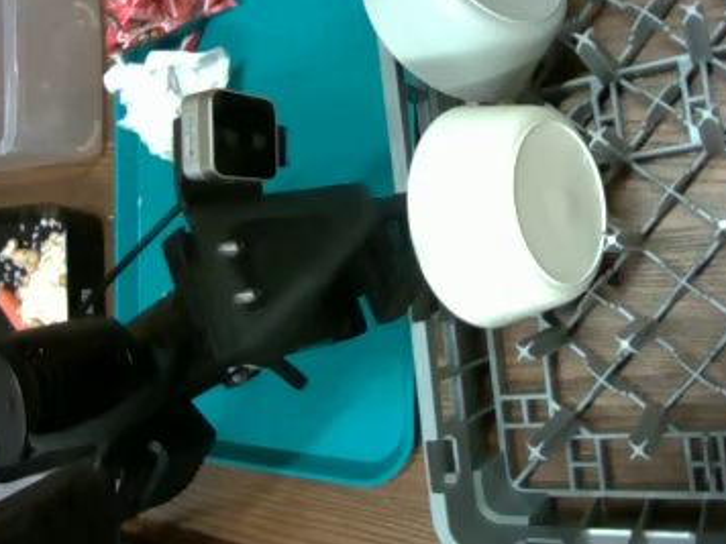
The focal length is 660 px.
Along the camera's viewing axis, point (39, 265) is 69 cm out.
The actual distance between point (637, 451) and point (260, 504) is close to 31 cm.
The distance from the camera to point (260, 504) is 55 cm.
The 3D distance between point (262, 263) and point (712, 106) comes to 27 cm.
